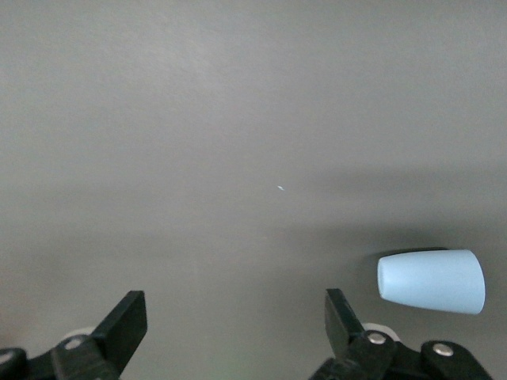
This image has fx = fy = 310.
- What's the approach distance from the fingertips to the cup in centimetres? No need to be exact.
- 19 centimeters
- How far to the side of the end effector does the cup lie in centimetres? No need to be exact.
- 22 centimeters right
